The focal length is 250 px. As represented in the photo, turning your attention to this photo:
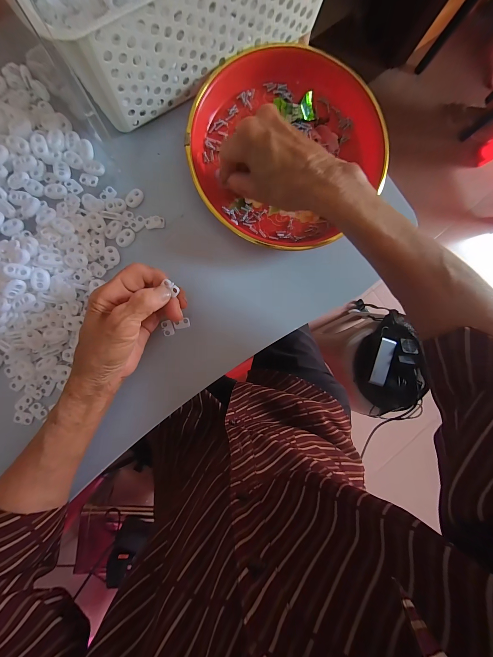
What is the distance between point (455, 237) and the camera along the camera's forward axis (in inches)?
46.14

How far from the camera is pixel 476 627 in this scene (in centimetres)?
14.0

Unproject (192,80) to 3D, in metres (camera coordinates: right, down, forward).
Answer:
(-0.059, -0.266, 0.270)

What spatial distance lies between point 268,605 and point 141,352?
0.224 meters

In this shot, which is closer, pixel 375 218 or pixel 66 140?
pixel 375 218

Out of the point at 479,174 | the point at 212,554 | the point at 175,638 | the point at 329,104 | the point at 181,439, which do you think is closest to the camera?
the point at 175,638

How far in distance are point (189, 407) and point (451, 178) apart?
1.604 m

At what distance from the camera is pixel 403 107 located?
1216 millimetres

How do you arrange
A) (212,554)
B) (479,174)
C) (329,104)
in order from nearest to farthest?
(212,554)
(329,104)
(479,174)

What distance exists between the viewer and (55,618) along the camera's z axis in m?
0.197

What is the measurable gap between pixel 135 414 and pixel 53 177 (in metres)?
0.274

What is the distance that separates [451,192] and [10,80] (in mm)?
1643

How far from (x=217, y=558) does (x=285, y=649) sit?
0.077 metres

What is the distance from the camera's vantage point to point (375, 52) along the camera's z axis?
110.8 centimetres

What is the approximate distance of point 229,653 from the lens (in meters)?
0.148

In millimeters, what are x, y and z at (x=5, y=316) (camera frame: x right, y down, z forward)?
(-242, -12, 252)

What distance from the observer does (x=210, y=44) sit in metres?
0.246

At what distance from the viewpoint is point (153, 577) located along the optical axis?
222 millimetres

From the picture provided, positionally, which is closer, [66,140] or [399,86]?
[66,140]

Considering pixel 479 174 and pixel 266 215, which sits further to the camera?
pixel 479 174

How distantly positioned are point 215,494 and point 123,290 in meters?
0.239

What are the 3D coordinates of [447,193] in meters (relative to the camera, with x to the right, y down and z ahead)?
(1.002, -0.673, 1.251)

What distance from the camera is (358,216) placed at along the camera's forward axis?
19.9 cm
